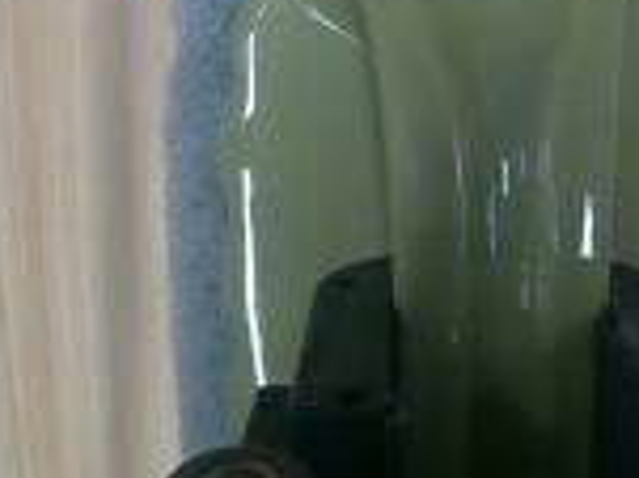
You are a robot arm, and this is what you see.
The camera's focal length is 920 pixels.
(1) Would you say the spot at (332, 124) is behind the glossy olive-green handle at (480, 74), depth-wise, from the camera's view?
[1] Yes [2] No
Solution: 1
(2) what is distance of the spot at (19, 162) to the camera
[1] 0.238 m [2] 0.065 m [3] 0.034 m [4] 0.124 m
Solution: 1
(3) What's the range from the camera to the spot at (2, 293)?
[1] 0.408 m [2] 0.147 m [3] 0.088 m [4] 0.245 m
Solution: 4
